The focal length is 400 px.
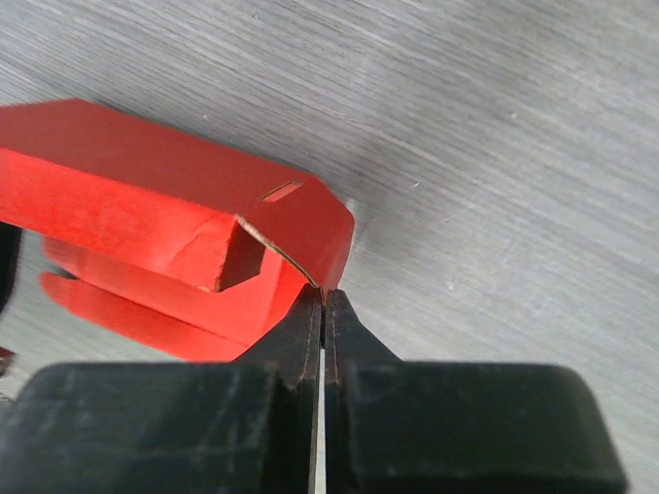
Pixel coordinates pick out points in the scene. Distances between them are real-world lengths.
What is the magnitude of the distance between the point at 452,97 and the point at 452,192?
0.135 ft

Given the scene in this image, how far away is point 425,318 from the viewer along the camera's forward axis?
204mm

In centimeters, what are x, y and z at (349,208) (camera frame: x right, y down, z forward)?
(0.9, -1.8, 19.4)

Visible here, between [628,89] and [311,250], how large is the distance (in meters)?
0.141

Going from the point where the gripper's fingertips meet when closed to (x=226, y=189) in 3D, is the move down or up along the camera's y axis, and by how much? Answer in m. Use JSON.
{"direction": "up", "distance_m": 0.037}

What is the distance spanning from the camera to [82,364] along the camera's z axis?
35 mm

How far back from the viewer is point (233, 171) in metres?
0.159

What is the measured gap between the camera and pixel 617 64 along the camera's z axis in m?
0.155

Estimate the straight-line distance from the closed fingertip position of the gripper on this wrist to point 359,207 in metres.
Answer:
0.059

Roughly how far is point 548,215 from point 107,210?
0.174 metres

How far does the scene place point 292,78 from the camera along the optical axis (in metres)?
0.181

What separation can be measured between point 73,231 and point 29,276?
0.529 ft

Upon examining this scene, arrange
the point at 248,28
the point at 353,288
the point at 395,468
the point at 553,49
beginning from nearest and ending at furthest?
the point at 395,468 → the point at 553,49 → the point at 248,28 → the point at 353,288

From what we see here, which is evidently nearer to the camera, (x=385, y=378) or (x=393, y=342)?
(x=385, y=378)

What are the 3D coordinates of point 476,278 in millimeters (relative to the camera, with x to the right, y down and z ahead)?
(69, 15, 192)

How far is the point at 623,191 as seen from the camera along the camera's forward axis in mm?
168

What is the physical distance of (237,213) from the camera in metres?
0.121

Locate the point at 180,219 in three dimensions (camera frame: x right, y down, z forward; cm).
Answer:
(-4.5, -0.8, 12.1)

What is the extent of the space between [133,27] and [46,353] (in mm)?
215

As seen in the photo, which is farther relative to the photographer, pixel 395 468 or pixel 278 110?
pixel 278 110

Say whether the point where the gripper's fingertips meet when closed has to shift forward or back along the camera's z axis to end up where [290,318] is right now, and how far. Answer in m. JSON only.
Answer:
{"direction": "back", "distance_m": 0.041}

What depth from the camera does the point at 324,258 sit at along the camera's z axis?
135mm

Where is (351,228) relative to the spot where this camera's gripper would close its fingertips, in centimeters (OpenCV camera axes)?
(1.2, -2.6, 3.2)

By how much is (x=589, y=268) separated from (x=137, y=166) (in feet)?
0.630

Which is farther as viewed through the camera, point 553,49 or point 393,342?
point 393,342

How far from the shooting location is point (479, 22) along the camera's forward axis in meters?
0.159

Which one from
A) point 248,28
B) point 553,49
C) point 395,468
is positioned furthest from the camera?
point 248,28
